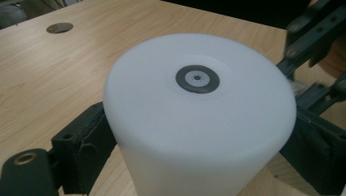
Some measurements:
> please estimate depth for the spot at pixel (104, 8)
43.2 cm.
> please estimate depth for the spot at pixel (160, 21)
39.0 cm.
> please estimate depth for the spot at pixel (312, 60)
15.3 cm.
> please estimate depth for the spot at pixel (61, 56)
28.9 cm.
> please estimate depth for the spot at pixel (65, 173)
6.5 cm.
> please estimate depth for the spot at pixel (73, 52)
29.8 cm.
